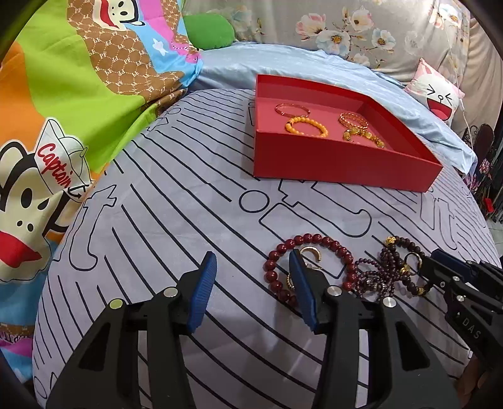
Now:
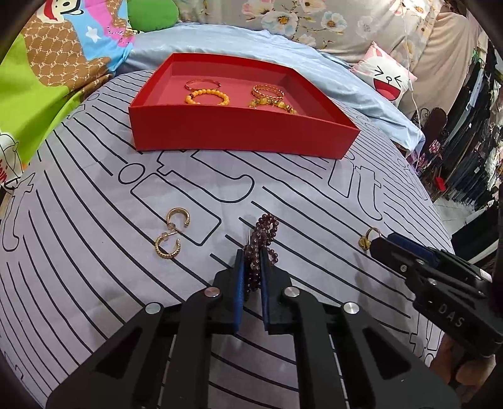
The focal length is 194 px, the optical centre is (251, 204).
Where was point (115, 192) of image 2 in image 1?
[240, 220]
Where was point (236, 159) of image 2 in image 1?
[352, 193]
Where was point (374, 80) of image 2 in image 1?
[427, 100]
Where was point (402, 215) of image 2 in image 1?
[469, 243]
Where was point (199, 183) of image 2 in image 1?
[327, 217]
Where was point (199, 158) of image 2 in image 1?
[320, 191]
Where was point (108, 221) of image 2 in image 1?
[237, 253]
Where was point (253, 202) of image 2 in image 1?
[373, 237]
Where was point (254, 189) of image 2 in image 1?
[372, 224]
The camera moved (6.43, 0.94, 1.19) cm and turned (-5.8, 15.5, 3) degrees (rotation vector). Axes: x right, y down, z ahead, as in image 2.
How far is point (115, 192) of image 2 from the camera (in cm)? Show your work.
In image 1: (240, 220)
Lens distortion: too large to triangulate
Depth by eye ~ 13.2 cm
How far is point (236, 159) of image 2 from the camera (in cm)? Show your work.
In image 1: (352, 193)
Lens distortion: too large to triangulate
Depth by eye ~ 18.4 cm
